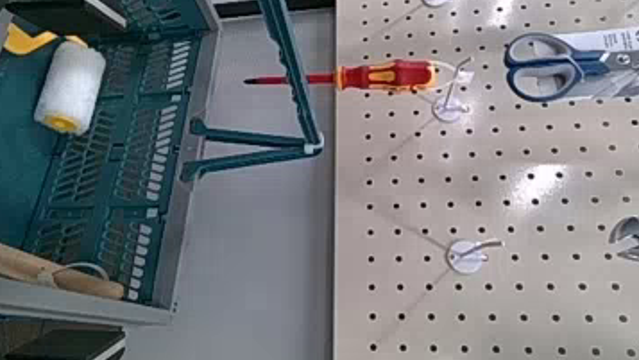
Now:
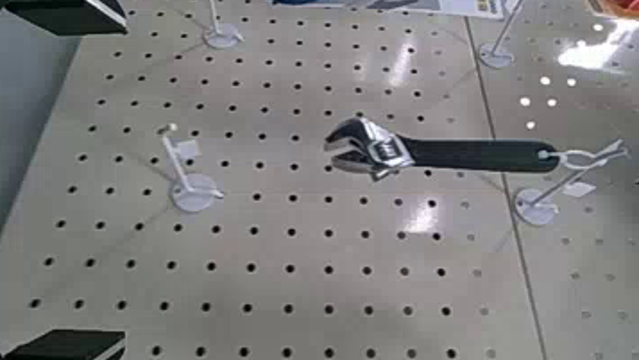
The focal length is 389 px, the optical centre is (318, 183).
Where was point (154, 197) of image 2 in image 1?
[434, 263]
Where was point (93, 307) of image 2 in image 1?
[414, 350]
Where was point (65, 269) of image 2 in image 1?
[385, 322]
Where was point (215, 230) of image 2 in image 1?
[488, 287]
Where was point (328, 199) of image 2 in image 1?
[576, 257]
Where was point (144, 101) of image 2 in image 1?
[402, 178]
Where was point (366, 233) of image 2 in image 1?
[615, 286]
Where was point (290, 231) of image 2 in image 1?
[549, 286]
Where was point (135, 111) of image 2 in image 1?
[397, 189]
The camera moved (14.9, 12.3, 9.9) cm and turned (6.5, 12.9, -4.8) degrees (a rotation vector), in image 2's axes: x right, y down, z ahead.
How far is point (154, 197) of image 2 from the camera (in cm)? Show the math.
In image 1: (434, 263)
Lens distortion: small
Without the rotation = (434, 263) rotated by (-6.5, -12.9, 4.8) degrees = (337, 312)
Disparity in x = 337 − 154 = 183 px
Pixels from centre = 337 − 318 = 19 px
Depth = (focal length × move right − pixels from centre × move ahead) ÷ disparity = (389 × 14.9 − 19 × 9.9) ÷ 183 = (5796.1 − 188.1) ÷ 183 = 5608 ÷ 183 = 30.6 cm
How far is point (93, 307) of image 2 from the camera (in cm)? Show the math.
In image 1: (414, 350)
Lens distortion: small
Without the rotation = (414, 350) rotated by (-6.5, -12.9, 4.8) degrees = (311, 404)
Disparity in x = 311 − 93 = 218 px
Pixels from centre = 311 − 318 = -7 px
Depth = (focal length × move right − pixels from centre × move ahead) ÷ disparity = (389 × 14.9 − (-7) × 9.9) ÷ 218 = (5796.1 − (-69.3)) ÷ 218 = 5865.4 ÷ 218 = 26.9 cm
